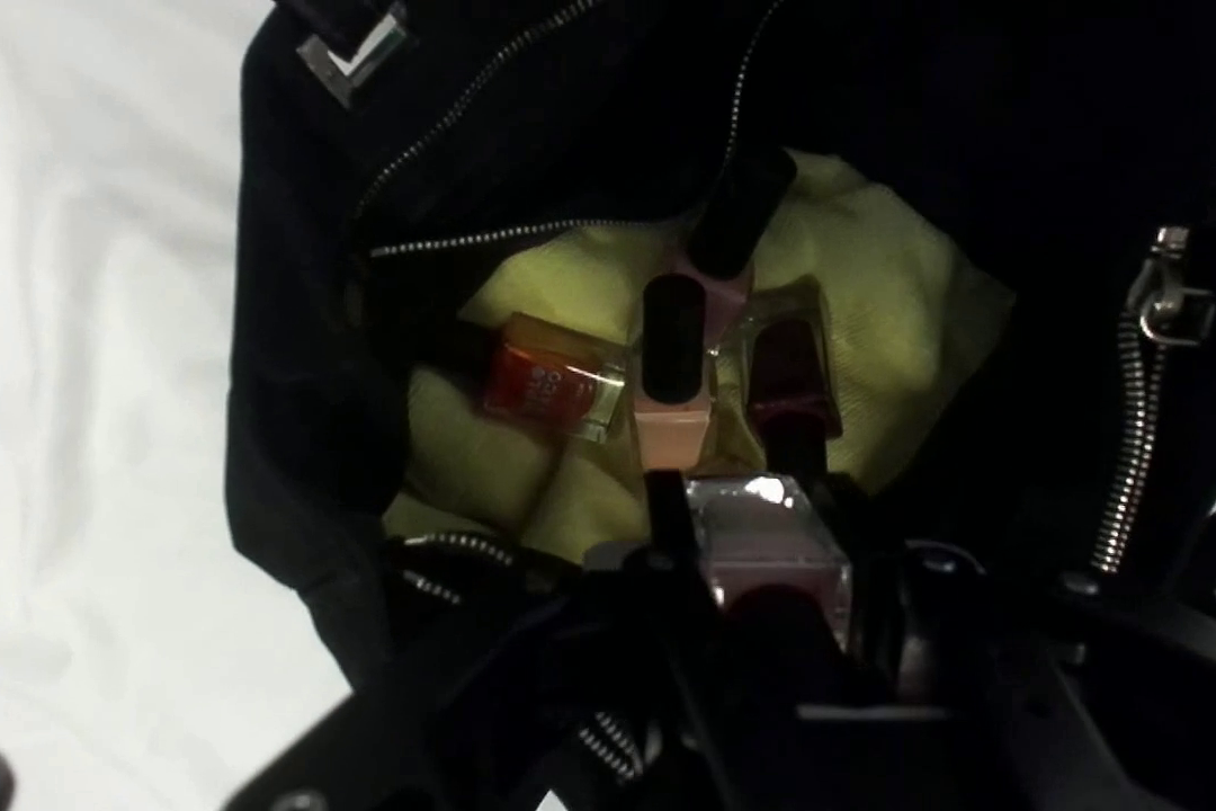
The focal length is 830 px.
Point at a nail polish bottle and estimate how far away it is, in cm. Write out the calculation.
Pixel: (670, 367)
Opposite edges: (632, 371), (711, 371)
Span in pixels = 711 - 632 = 79 px
True span ≈ 2.3 cm
Depth = focal length × true span / span in pixels = 830 × 2.3 / 79 = 24.2 cm
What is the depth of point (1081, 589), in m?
0.118
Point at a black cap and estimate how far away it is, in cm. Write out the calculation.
Pixel: (756, 181)
Opposite edges: (713, 195), (767, 224)
Span in pixels = √((767 - 713)² + (224 - 195)²) = 61 px
True span ≈ 1.8 cm
Depth = focal length × true span / span in pixels = 830 × 1.8 / 61 = 24.5 cm
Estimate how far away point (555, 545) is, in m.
0.280
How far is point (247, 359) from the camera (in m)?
0.163
